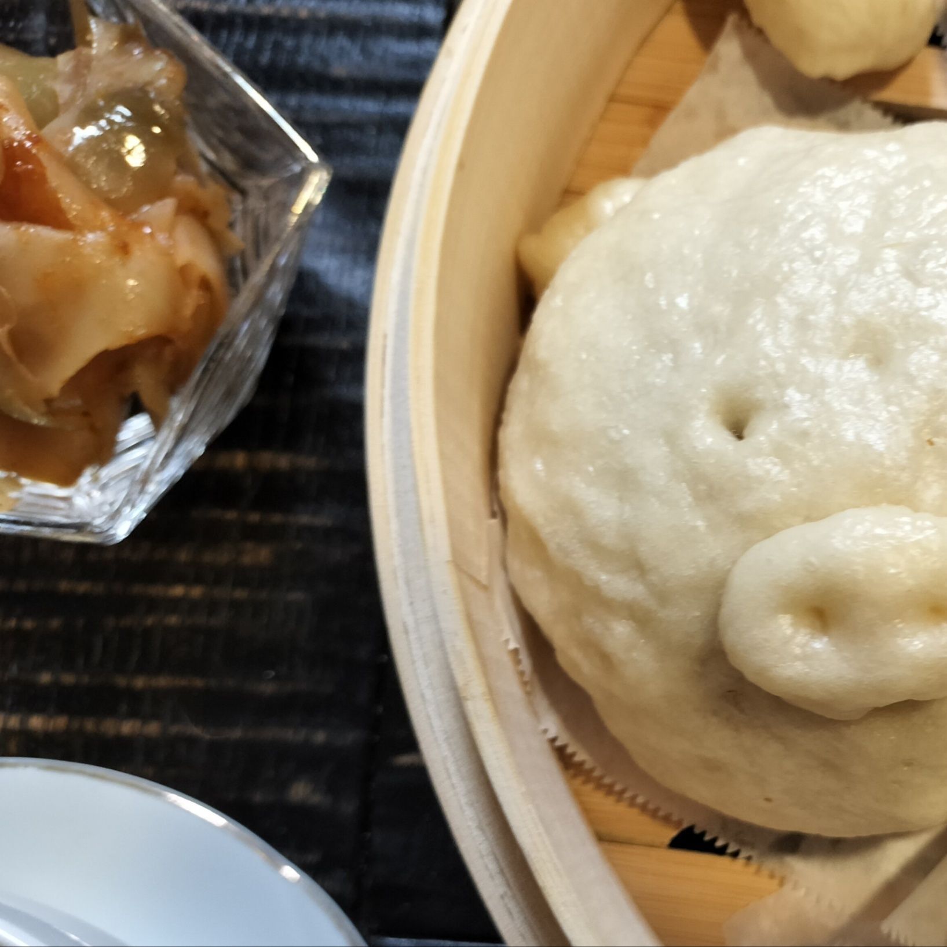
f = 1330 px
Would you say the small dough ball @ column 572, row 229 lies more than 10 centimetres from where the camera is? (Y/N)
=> Y
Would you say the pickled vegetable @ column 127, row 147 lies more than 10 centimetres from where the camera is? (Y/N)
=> Y
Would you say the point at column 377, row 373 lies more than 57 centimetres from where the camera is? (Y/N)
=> N
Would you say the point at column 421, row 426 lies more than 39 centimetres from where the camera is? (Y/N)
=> N
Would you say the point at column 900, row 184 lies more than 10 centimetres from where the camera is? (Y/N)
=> Y
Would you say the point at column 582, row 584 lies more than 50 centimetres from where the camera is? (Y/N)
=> N
